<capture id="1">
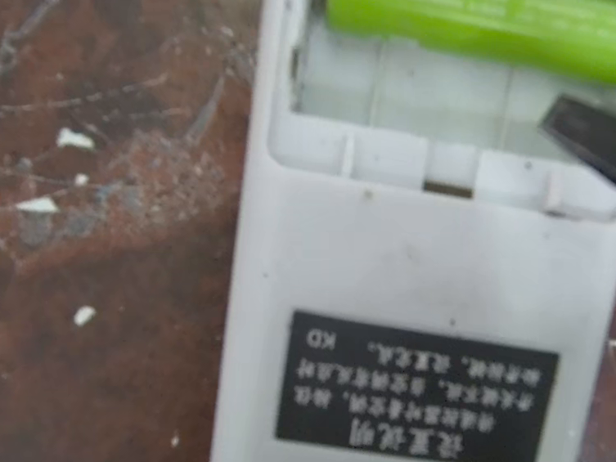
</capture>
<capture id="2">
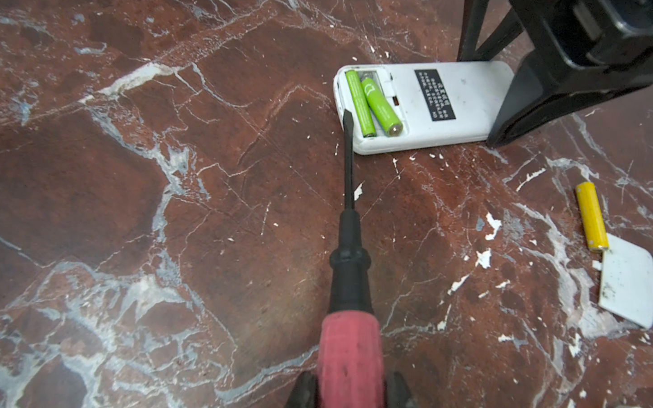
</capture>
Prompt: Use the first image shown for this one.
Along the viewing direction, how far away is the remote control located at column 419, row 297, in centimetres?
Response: about 7.1 centimetres

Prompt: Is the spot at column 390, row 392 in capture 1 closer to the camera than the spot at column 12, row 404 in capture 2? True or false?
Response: true

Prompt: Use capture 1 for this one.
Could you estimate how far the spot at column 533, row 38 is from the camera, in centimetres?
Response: about 7.0 centimetres

